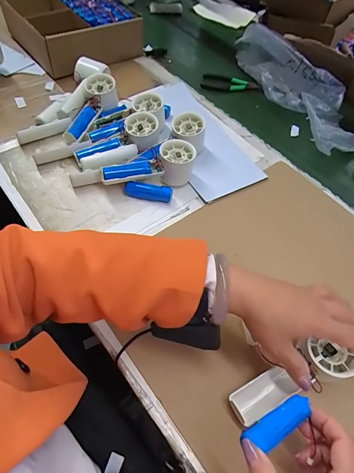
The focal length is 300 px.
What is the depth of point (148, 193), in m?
0.477
